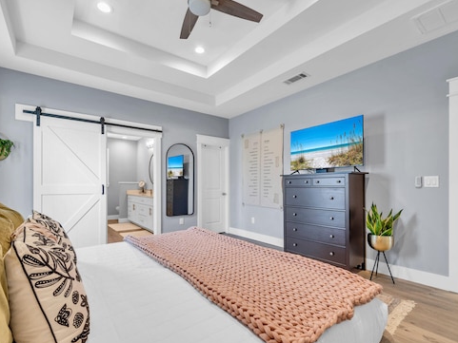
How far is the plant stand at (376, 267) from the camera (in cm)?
283.2
